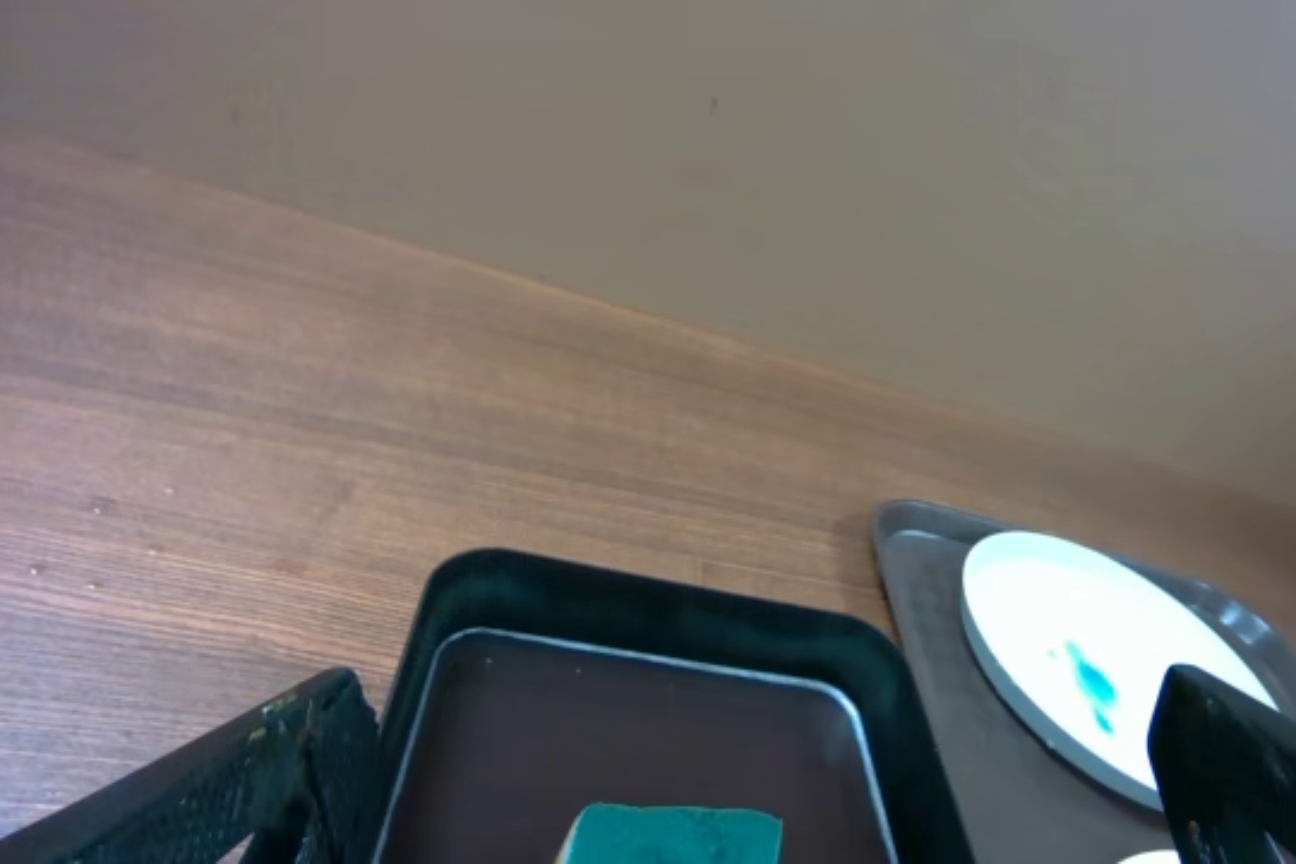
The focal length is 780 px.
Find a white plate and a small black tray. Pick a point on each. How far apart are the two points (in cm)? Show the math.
White plate: pixel (1081, 634), depth: about 44.0 cm
Small black tray: pixel (601, 685), depth: about 29.8 cm
Gap in the image plane: about 24.3 cm
Depth gap = 44.0 - 29.8 = 14.2 cm
Total distance = sqrt(gap in the image plane^2 + depth gap^2) = sqrt(24.3^2 + 14.2^2) = 28.1 cm
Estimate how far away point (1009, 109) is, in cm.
55.2
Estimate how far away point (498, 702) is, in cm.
27.6
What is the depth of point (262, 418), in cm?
36.1
